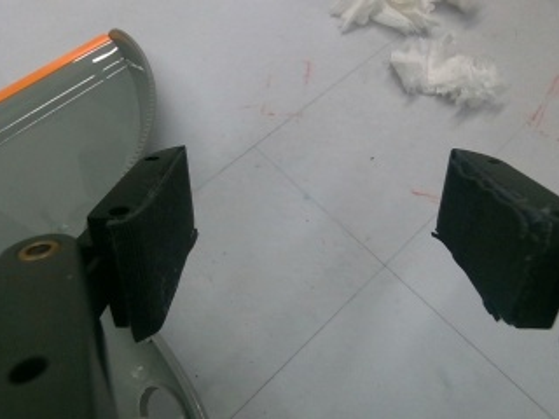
Question: Let me know the depth of the surface at 72,281.
Answer: 6.8 centimeters.

Question: Can you tell me whether the surface at 140,348 or the dustpan near 20,166 is closer to the camera?
Answer: The surface at 140,348.

Question: I want to know how far the surface at 152,370 is from the camera.
Answer: 15.6 centimeters.

Question: Find the distance between the surface at 276,208 and the camera.
Answer: 18.9 centimeters.

Question: Between the surface at 378,304 and the surface at 133,98, which is nearer the lens?
Answer: The surface at 378,304.

Question: Depth reading at the surface at 385,72?
Answer: 22.2 centimeters.

Question: How far is it from the surface at 378,304 over to the surface at 72,281?
Answer: 12.7 centimeters.

